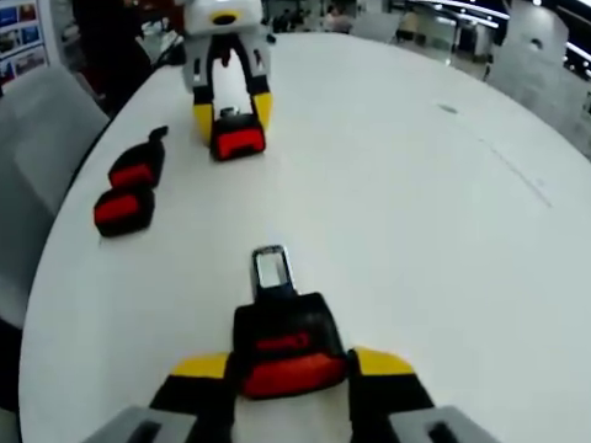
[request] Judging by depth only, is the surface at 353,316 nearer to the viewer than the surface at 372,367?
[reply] nope
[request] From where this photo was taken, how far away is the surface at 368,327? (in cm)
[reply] 13.4 cm.
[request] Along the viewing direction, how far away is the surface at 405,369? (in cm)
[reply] It's about 7.9 cm away.
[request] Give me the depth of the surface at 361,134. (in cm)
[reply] Its depth is about 29.0 cm.
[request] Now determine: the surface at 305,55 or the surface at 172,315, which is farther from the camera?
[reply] The more distant is the surface at 305,55.
